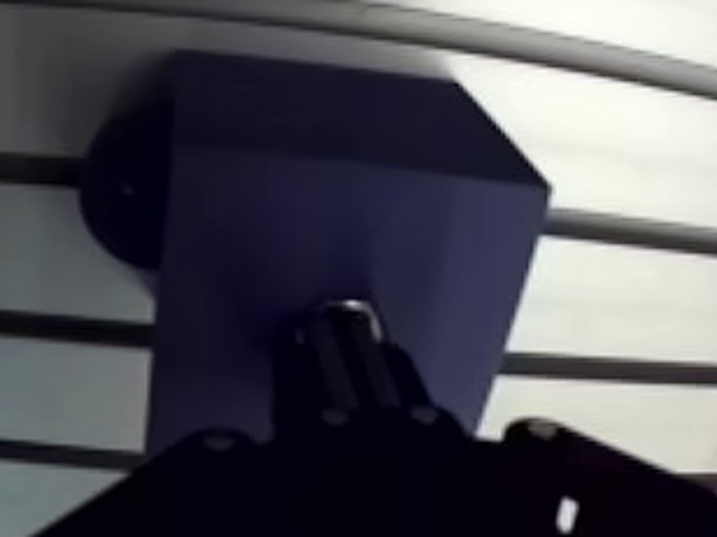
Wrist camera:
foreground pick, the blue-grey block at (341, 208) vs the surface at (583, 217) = The blue-grey block at (341, 208)
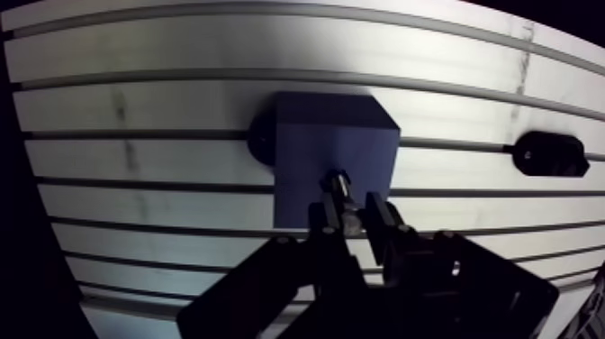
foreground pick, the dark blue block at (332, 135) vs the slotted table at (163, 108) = The dark blue block
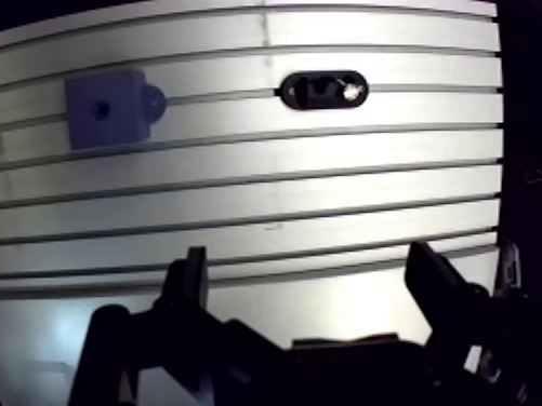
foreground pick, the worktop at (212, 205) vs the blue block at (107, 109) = The blue block
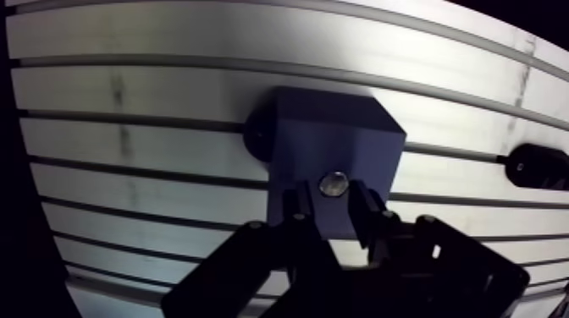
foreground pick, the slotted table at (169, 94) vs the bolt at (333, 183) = The bolt
